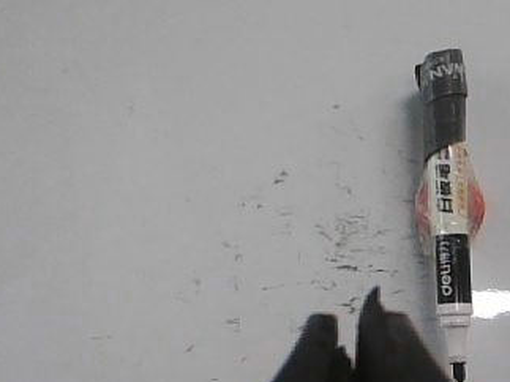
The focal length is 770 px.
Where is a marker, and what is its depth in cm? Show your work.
Position in the image: (449, 199)
Endpoints: (428, 53), (467, 327)
Span in pixels = √((467 − 428)² + (327 − 53)²) = 277 px
Physical span ≈ 11.5 cm
Distance = focal length × physical span ÷ span in pixels = 770 × 11.5 ÷ 277 = 32.0 cm
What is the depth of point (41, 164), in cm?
34.8
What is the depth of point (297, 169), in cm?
34.6
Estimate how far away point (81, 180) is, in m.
0.346
